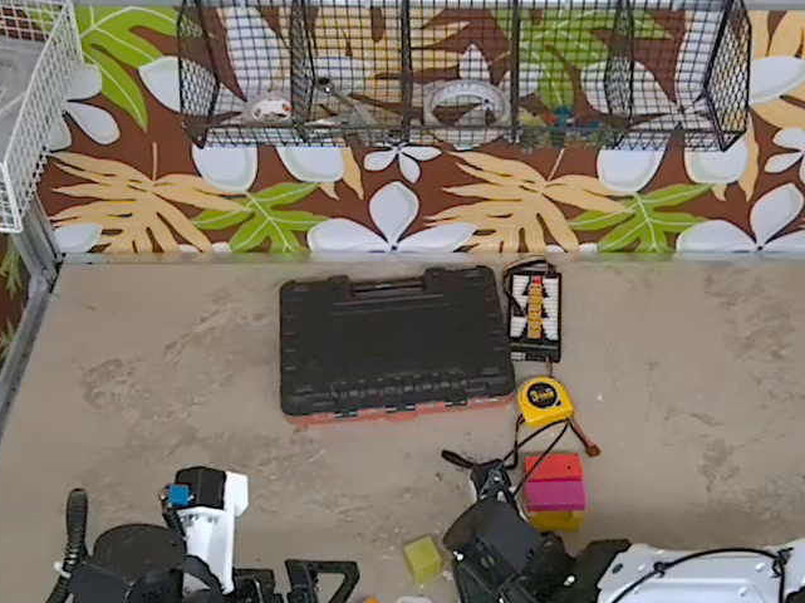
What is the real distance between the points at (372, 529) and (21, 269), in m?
0.620
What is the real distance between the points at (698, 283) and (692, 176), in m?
0.141
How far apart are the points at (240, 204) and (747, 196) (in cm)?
66.1
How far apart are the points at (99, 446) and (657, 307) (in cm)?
70.2
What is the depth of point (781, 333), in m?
1.161
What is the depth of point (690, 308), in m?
1.180
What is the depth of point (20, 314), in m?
1.224
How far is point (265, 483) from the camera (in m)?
1.018
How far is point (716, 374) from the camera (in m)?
1.111
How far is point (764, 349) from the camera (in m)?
1.140
